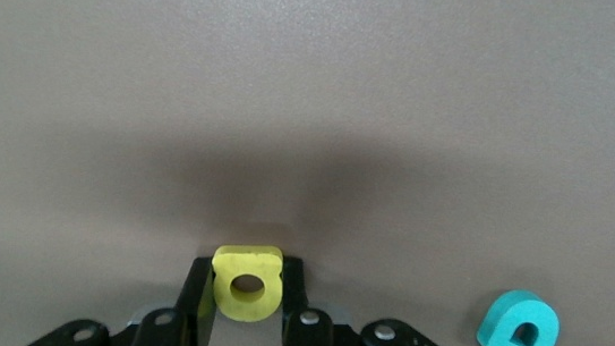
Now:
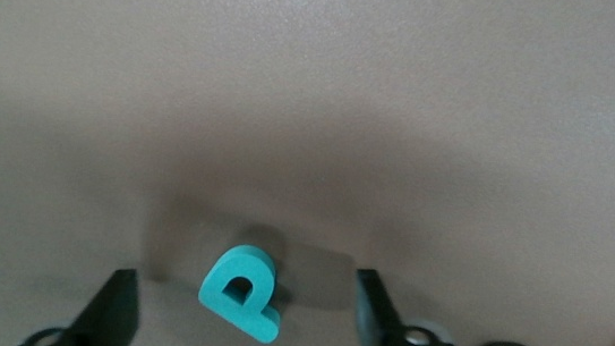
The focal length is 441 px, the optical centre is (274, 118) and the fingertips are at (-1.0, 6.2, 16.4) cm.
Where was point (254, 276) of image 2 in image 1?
[538, 320]
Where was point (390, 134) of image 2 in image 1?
out of view
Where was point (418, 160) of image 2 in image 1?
out of view
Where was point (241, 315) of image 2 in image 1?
out of view
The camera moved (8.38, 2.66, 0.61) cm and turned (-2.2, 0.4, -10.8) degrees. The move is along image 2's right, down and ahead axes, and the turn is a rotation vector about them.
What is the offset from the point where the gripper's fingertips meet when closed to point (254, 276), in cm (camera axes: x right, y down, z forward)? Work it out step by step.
Same point in image 1: (538, 320)
Lens distortion: small
With the camera's turn undone = (538, 320) rotated by (2.2, -0.4, 10.8) degrees = (489, 343)
Parallax in x = 489 - 254 = 235 px
Pixels from centre = 489 - 274 = 215 px
Depth = (focal length × move right - pixels from centre × move ahead) / parallax = (441 × 8.38 - 215 × 0.61) / 235 = (3695.58 - 131.15) / 235 = 3564.43 / 235 = 15.2 cm
Right of the camera = (x - centre x) × depth / focal length = (254 - 274) × 15.2 / 441 = -0.7 cm
Down from the camera = (y - centre y) × depth / focal length = (276 - 118) × 15.2 / 441 = 5.4 cm
Offset = (right, down, depth) - fingertips = (-0.7, 5.4, 15.2) - (-1.0, 6.2, 16.4) = (0.3, -0.8, -1.2) cm
Between the fingers? yes
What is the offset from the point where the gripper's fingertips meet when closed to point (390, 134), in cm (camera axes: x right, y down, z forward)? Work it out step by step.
Same point in image 1: out of view, so can't triangulate
Depth by eye ≈ 14.7 cm
Right of the camera = (x - centre x) × depth / focal length = (390 - 274) × 14.7 / 441 = 3.9 cm
Down from the camera = (y - centre y) × depth / focal length = (134 - 118) × 14.7 / 441 = 0.5 cm
Offset = (right, down, depth) - fingertips = (3.9, 0.5, 14.7) - (-1.0, 6.2, 16.4) = (4.9, -5.7, -1.7) cm
Between the fingers? no
